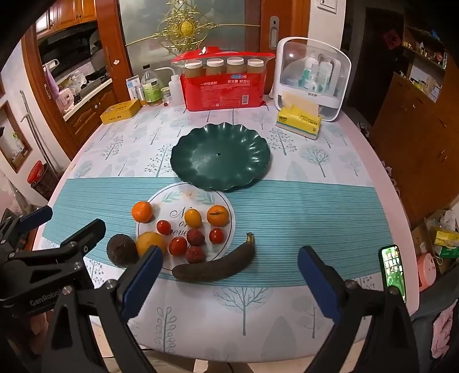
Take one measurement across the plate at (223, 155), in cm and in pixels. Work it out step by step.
Actual span ~ 24.0 cm
Edges: (171, 156), (270, 156)
Span in pixels = 270 - 171 = 99 px
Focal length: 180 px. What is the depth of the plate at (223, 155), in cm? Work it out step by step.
Distance = focal length * actual span / span in pixels = 180 * 24.0 / 99 = 43.6 cm
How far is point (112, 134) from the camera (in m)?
0.545
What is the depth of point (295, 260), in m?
0.284
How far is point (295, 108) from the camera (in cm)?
45.6
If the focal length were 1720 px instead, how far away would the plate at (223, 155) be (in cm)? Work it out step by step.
Distance = focal length * actual span / span in pixels = 1720 * 24.0 / 99 = 417.0 cm
